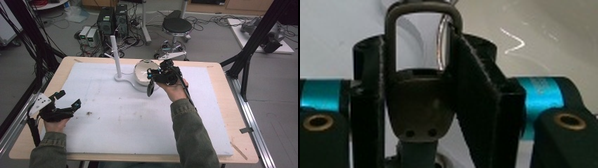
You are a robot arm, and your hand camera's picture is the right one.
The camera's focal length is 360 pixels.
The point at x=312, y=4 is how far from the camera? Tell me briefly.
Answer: Looks like 14.5 in.
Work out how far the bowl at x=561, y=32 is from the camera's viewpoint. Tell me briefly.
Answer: Roughly 11.0 in from the viewpoint.
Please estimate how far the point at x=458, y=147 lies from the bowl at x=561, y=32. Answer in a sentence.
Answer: It comes to 4.6 in.
